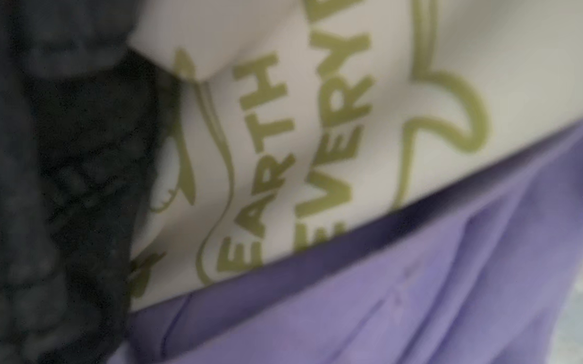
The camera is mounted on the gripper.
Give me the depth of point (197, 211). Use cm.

6.8 cm

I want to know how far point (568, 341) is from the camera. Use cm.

10.8 cm

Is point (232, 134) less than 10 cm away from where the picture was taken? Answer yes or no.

Yes

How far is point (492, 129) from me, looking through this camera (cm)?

5.3 cm

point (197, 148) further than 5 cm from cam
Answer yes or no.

Yes

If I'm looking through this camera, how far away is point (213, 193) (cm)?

6.8 cm

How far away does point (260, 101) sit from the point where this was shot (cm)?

6.2 cm

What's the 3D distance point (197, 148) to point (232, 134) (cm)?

0.8 cm

